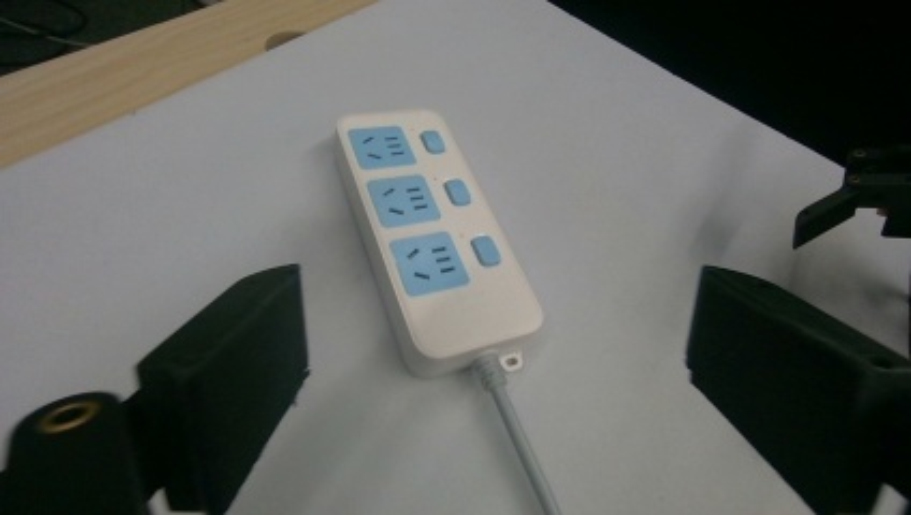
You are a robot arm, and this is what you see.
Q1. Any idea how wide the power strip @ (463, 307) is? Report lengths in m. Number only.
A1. 0.073

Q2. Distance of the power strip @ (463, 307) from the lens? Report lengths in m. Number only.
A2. 0.230

